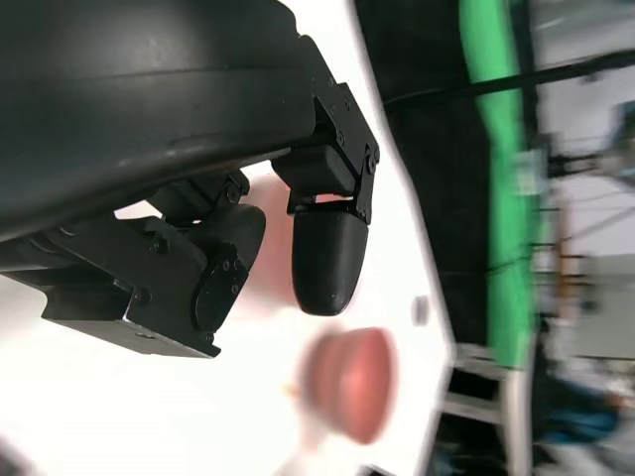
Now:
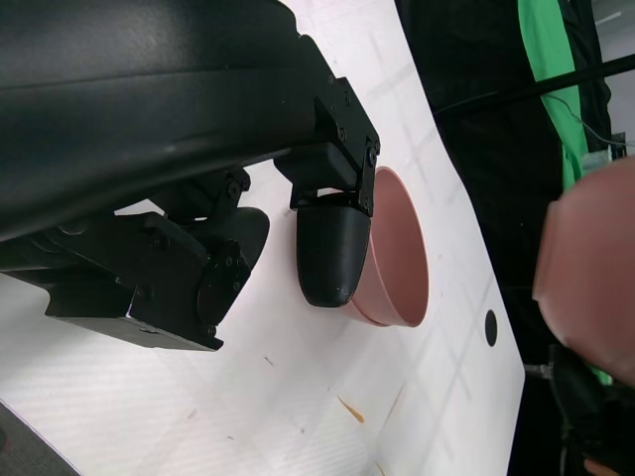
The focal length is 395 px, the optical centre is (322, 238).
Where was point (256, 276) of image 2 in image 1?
hidden
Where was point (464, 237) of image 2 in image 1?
[402, 226]
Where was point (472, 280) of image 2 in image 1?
[408, 266]
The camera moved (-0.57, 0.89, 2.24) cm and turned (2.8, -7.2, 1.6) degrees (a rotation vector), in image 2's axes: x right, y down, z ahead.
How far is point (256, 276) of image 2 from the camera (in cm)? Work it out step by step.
Match in image 1: hidden, so can't triangulate
Estimated depth ~ 27.4 cm
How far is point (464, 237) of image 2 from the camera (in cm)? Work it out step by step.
Match in image 1: (402, 226)
Lens distortion: small
Corrected for the turn = (402, 226) rotated by (-2.8, 7.2, -1.6) degrees = (455, 242)
Disparity in x = 455 - 464 = -9 px, too small to triangulate
Estimated depth ~ 58.6 cm
